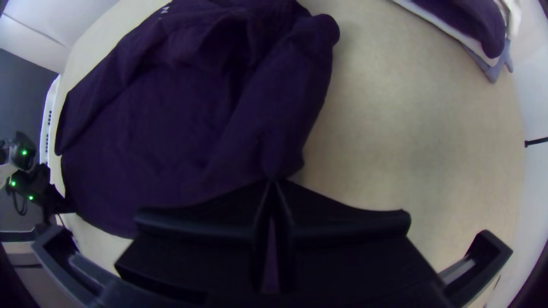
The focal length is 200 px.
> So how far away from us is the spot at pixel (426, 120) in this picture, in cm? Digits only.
14.3
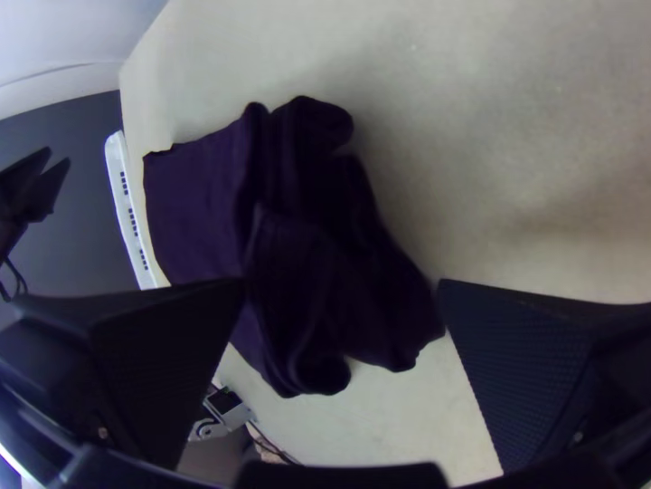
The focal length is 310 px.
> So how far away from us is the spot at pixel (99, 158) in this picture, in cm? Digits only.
117.7
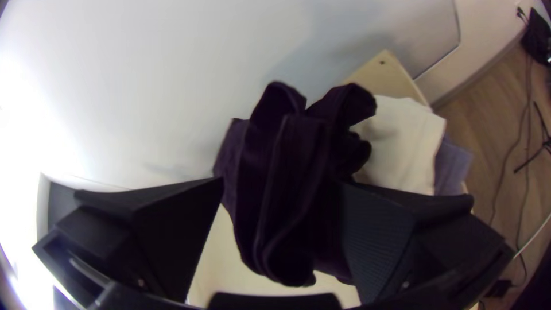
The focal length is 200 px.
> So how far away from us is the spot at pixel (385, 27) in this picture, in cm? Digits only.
37.1
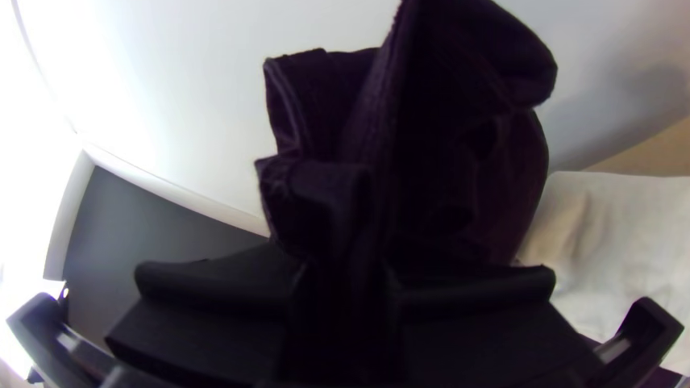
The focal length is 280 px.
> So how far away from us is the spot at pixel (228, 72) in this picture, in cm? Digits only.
41.0
